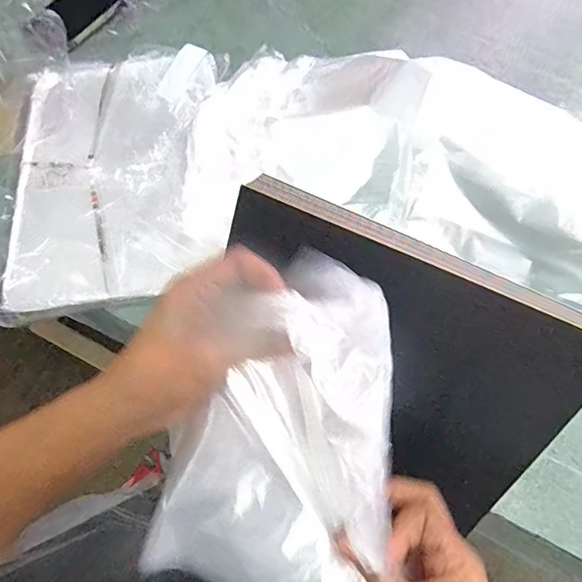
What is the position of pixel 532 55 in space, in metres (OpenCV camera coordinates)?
(0.327, -0.318, 0.645)

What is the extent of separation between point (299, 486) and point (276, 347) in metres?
0.080

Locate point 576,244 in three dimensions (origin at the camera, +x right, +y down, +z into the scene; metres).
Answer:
(0.229, -0.037, 0.383)

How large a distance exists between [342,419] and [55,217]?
40.4cm

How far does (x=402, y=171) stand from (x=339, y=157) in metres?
0.064

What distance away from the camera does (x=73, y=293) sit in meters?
0.439

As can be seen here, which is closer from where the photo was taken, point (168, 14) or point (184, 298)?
point (184, 298)

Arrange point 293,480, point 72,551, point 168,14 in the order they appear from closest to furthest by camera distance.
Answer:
point 293,480 < point 72,551 < point 168,14

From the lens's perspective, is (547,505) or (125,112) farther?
(125,112)

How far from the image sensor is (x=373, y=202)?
444 millimetres

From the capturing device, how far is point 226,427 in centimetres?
27.0

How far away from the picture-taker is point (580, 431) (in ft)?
1.349

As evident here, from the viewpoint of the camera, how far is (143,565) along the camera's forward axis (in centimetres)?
29.2

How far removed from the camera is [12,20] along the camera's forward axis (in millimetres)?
626

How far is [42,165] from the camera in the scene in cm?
51.0

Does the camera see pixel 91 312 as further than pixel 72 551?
Yes

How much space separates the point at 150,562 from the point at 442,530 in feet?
0.579

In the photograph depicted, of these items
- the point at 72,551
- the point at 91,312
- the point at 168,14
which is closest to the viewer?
the point at 72,551

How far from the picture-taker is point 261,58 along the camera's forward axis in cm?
57.7

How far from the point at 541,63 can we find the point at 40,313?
2.253 feet

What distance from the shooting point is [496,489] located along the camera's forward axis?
342mm

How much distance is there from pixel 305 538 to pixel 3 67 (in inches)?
25.90

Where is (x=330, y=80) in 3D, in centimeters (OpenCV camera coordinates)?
(4.3, -23.5, 52.8)
